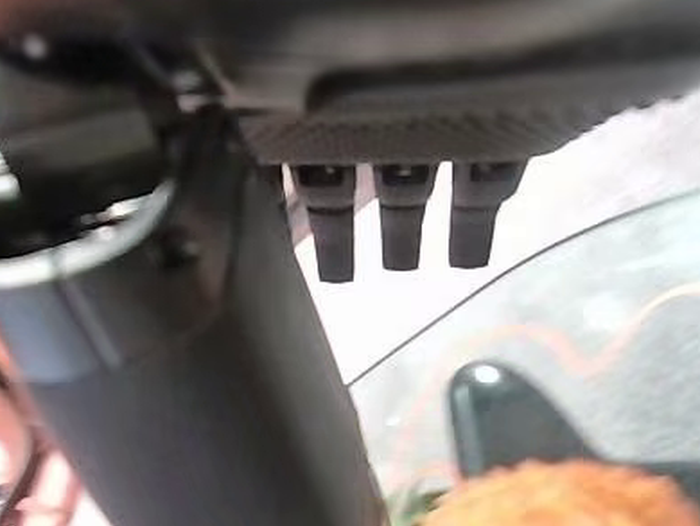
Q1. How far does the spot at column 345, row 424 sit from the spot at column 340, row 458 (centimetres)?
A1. around 0.4 cm

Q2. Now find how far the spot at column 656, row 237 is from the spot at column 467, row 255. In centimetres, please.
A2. around 18.2 cm

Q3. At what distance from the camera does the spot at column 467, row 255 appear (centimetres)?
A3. around 15.4 cm

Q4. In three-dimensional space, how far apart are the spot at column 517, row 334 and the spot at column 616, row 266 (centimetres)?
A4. around 7.3 cm

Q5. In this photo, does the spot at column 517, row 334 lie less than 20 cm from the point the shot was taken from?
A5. no

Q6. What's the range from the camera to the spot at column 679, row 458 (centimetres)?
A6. around 22.5 cm

